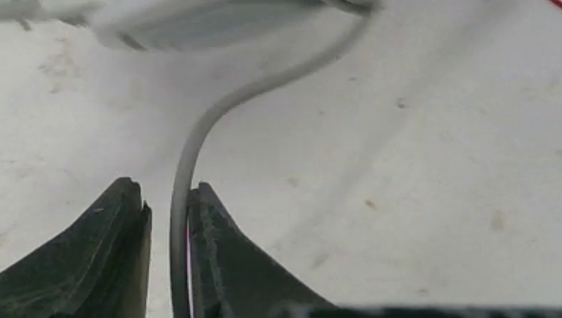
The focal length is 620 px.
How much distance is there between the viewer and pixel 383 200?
13.76 inches

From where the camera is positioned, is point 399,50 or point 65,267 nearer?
point 65,267

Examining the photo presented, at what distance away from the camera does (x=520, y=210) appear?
352 millimetres

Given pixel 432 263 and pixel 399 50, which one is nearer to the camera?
pixel 432 263

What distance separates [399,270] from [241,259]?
257 mm

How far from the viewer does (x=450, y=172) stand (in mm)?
357

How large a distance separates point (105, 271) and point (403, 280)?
0.883ft

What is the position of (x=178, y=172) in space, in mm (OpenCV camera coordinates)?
(-58, 7, 343)

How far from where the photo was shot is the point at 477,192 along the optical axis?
35.4cm

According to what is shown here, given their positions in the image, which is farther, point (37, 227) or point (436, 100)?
point (436, 100)

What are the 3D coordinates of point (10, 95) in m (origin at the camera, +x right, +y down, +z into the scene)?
(-0.165, -0.038, 0.355)

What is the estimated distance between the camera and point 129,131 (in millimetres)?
353

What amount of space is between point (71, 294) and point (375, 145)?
0.961ft

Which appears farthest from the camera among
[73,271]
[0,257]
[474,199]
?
[474,199]

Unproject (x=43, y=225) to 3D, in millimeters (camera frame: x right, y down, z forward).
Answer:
(-134, 38, 334)

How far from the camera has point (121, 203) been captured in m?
0.119

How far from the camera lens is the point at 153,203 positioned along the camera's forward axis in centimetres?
34.2

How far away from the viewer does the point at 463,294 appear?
13.27 inches

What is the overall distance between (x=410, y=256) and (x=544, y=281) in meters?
0.067

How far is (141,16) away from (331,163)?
0.595 ft

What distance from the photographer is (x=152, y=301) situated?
32.7cm

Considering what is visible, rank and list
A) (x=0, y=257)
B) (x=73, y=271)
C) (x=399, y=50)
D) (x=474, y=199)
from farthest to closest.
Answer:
(x=399, y=50)
(x=474, y=199)
(x=0, y=257)
(x=73, y=271)

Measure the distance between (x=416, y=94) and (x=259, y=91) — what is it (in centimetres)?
9.1
